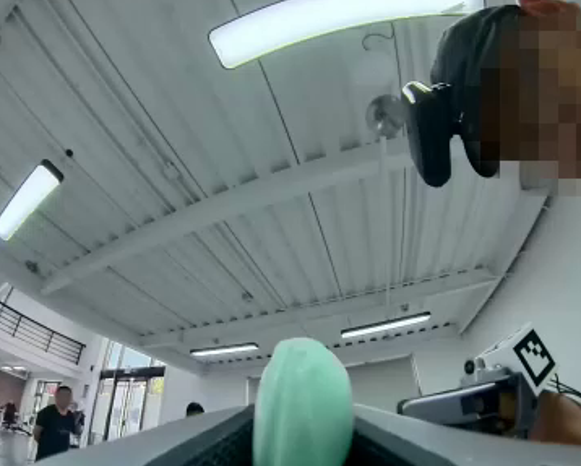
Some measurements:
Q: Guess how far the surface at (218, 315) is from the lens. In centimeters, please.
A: Approx. 321.6 cm
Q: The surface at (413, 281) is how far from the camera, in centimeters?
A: Approx. 282.1 cm
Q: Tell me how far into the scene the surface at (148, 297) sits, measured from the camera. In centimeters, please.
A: Approx. 281.2 cm
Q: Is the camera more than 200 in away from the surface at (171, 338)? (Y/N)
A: N
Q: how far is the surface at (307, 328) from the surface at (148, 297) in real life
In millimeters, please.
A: Approx. 2390 mm
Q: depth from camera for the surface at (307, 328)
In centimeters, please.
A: Approx. 365.6 cm
